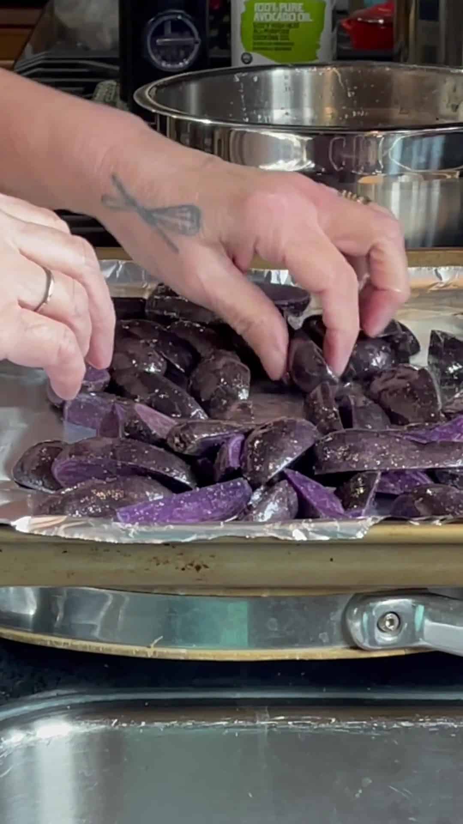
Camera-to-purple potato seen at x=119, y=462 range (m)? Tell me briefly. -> About 0.828 meters.
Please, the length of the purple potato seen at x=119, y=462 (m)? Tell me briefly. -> Maybe 0.060 meters.
